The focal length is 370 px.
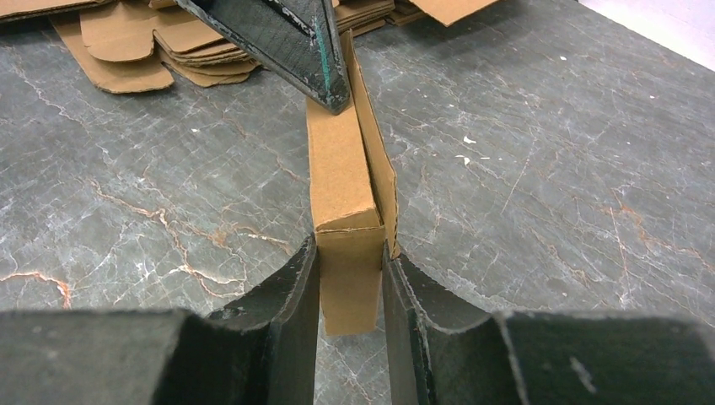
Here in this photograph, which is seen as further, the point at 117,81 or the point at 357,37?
the point at 357,37

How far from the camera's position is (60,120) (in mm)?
285

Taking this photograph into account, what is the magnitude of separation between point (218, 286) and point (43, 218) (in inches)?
5.02

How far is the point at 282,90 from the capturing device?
33.1cm

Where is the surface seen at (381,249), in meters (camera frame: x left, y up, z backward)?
(-0.010, -0.017, -0.138)

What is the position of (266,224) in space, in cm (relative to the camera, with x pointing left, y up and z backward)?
(6.0, -1.4, -24.5)

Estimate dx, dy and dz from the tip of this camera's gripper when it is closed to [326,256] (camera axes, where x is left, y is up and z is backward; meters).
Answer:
(0.009, -0.003, 0.012)

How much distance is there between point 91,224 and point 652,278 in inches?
14.82

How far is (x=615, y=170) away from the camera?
309 millimetres

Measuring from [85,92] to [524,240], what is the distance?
14.66 inches

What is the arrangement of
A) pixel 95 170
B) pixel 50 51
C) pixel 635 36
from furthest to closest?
pixel 635 36 → pixel 50 51 → pixel 95 170

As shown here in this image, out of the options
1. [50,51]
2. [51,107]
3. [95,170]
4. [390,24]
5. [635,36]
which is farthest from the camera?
[635,36]

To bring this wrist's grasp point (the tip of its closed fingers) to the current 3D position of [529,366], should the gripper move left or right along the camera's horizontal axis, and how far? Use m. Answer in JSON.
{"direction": "right", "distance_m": 0.016}

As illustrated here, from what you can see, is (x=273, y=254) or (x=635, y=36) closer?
(x=273, y=254)

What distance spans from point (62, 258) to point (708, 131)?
549mm

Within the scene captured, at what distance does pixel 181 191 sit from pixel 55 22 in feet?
0.854

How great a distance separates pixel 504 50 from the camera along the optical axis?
0.409 metres

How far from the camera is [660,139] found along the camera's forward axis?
340 mm

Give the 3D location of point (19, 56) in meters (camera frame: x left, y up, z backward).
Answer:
(0.303, 0.133, -0.327)

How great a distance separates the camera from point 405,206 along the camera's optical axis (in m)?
0.265

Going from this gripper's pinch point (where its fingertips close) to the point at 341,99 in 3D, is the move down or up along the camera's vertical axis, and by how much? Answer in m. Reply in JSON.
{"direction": "up", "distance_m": 0.067}

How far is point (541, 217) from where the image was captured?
27.1 cm

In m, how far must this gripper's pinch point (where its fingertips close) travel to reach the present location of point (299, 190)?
0.125

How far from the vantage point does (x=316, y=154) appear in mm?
158

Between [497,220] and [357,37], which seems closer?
[497,220]

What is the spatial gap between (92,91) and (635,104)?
1.688ft

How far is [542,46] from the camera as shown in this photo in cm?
42.2
